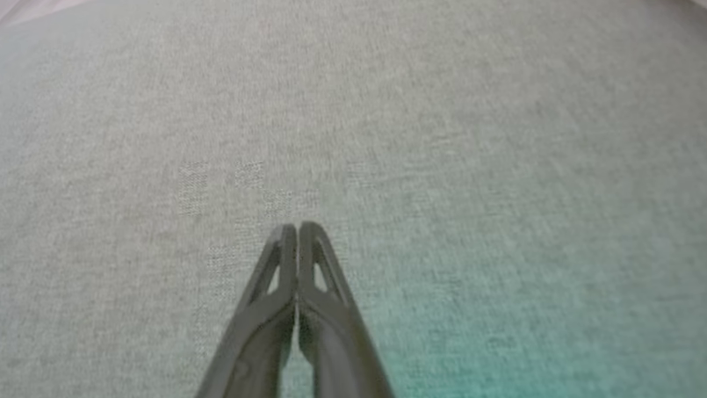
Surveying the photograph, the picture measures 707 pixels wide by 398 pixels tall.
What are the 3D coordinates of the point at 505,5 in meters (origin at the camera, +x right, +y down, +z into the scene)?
(0.067, -0.087, 0.205)

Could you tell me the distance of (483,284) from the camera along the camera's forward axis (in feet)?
0.399

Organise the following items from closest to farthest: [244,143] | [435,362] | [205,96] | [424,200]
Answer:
[435,362] → [424,200] → [244,143] → [205,96]

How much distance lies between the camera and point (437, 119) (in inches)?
6.31

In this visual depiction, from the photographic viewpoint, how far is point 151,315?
124mm

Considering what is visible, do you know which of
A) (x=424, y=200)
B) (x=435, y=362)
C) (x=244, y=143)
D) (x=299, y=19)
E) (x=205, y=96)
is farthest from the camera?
(x=299, y=19)

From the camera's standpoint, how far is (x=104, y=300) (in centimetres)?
12.9

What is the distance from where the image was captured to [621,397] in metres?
0.104

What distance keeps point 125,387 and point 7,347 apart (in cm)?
4.7

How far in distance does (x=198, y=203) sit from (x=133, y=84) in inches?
3.76

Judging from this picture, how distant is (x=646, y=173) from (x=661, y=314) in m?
0.044

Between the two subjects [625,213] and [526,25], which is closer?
[625,213]

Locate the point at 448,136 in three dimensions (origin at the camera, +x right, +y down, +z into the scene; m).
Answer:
(0.032, -0.021, 0.154)

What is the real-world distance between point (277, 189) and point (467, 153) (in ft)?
0.210

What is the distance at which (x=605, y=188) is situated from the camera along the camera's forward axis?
0.445 feet

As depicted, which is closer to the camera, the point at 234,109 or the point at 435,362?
the point at 435,362

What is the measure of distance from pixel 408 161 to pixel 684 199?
77mm

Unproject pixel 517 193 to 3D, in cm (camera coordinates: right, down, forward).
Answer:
(4.8, -0.2, 13.7)

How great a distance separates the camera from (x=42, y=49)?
9.97 inches

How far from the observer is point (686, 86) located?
0.159 metres

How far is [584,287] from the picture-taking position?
0.119 m

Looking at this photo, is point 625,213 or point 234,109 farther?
point 234,109

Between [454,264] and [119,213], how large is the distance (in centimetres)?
11.6
